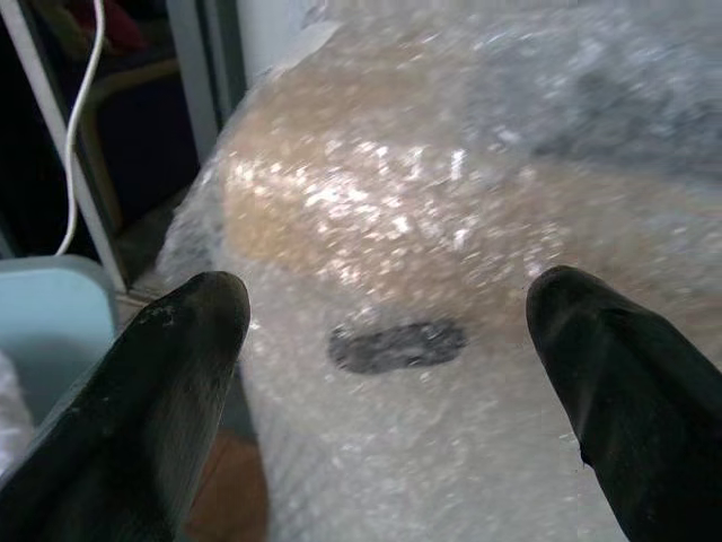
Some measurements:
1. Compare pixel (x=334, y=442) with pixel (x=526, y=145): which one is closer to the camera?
Should be pixel (x=526, y=145).
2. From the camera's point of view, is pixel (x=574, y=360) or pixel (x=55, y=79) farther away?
That's pixel (x=55, y=79).
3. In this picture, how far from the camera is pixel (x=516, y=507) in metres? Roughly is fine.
Roughly 0.16 m from the viewpoint.
